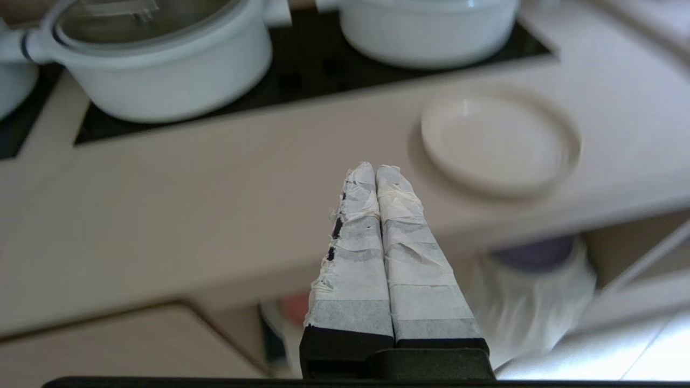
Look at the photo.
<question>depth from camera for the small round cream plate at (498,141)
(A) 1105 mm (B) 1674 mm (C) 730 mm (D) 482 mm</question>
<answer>D</answer>
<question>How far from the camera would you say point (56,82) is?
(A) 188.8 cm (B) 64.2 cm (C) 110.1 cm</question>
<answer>B</answer>
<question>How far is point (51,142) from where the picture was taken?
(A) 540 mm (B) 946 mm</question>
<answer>A</answer>
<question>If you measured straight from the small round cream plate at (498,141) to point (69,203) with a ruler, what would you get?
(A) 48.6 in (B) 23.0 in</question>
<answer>B</answer>
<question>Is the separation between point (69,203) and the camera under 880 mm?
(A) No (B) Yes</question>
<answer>B</answer>
